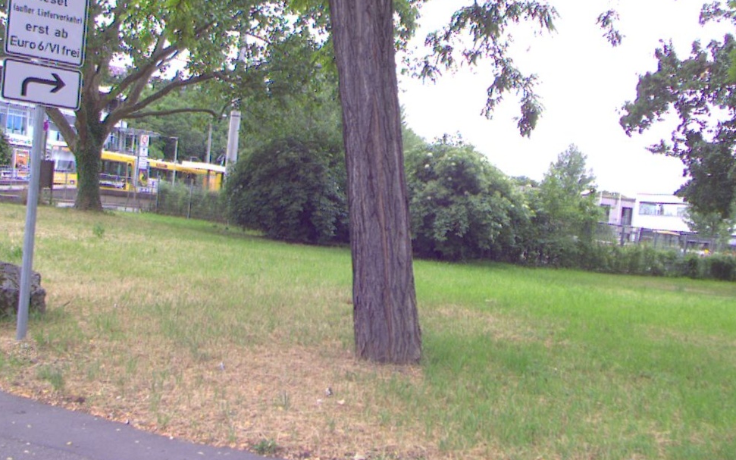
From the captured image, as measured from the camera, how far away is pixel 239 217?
28.2 m

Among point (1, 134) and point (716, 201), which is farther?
point (1, 134)

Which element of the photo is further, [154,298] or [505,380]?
[154,298]

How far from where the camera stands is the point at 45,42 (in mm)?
6117

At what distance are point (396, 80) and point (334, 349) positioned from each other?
252 cm

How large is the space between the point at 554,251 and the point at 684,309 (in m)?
12.5

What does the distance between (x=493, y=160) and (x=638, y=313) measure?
12.2m

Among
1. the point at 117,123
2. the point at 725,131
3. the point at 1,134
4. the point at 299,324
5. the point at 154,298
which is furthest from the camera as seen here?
the point at 1,134

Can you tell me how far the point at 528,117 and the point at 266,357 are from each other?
6.19 meters

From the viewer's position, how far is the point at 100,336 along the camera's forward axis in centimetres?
661

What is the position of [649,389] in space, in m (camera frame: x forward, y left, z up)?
(6.75, -2.56, -1.40)

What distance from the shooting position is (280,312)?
892 centimetres

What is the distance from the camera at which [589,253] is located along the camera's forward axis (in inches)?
1137

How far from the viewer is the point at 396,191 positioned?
21.6ft

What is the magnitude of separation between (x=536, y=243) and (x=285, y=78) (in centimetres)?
1068

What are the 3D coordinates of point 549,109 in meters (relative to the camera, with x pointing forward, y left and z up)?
(11.01, -2.66, 1.70)

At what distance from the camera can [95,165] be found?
83.0 feet

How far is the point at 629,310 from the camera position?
44.4 ft

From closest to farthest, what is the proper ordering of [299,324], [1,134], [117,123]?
[299,324], [117,123], [1,134]

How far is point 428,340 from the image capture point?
7.40 m

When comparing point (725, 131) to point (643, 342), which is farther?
point (725, 131)

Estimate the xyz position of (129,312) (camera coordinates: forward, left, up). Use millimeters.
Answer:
(7957, 2534, -848)

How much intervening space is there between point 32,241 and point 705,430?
40.0 feet
